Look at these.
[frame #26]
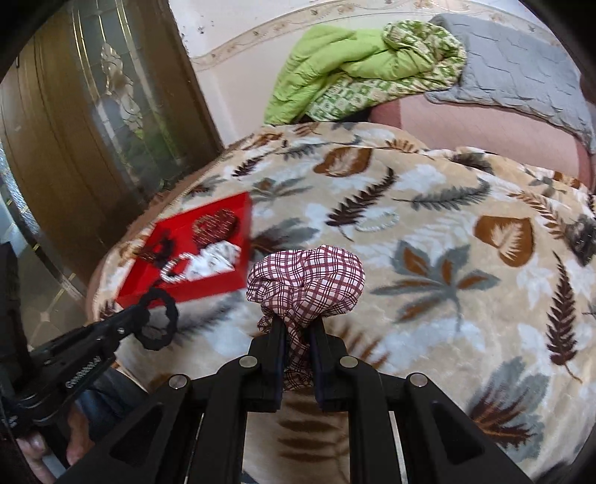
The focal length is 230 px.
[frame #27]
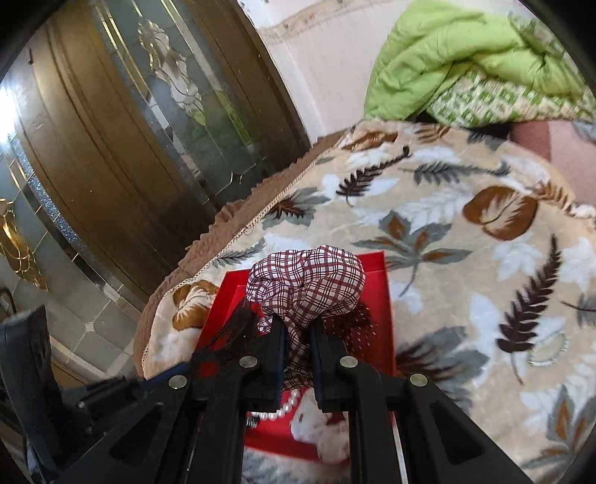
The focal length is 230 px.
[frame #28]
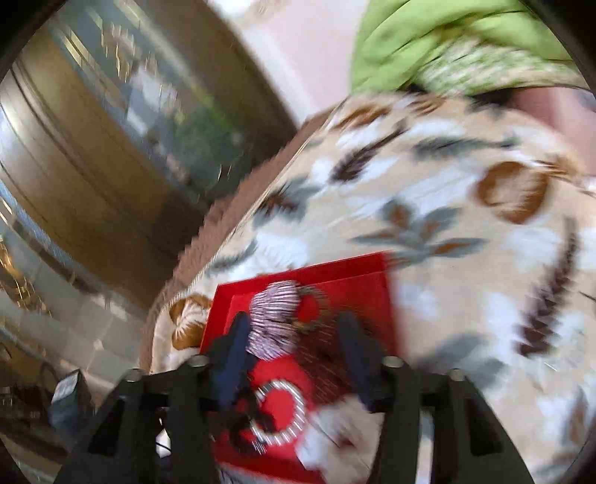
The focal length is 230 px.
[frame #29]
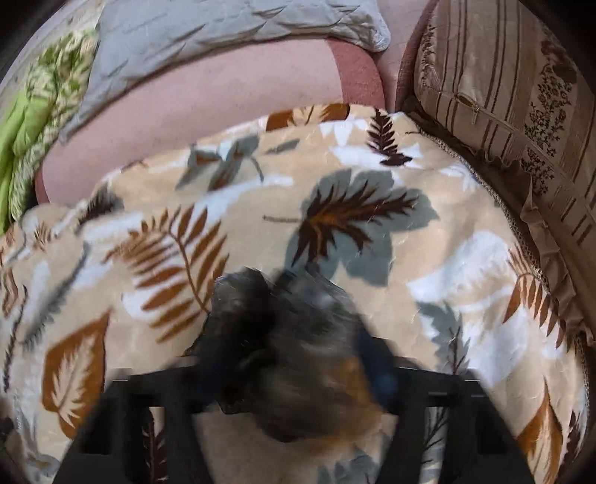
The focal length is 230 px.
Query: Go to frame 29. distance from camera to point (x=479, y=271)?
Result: Around 14.0 cm
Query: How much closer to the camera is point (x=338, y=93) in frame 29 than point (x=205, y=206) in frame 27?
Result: 50.4 cm
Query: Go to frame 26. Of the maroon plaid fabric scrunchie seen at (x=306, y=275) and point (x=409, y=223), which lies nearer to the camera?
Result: The maroon plaid fabric scrunchie seen at (x=306, y=275)
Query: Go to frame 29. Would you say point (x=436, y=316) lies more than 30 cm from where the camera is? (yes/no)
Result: No
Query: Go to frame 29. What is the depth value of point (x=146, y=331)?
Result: Around 15.0 cm
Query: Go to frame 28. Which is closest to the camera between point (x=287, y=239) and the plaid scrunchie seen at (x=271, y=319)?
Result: The plaid scrunchie seen at (x=271, y=319)
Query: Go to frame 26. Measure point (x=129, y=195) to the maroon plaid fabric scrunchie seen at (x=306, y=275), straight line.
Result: Around 101.9 cm
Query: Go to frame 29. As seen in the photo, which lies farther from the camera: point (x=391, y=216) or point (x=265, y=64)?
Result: Point (x=265, y=64)
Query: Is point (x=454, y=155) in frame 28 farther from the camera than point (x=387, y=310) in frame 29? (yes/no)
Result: Yes
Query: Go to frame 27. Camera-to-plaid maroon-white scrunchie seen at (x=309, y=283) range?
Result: Around 11.2 cm
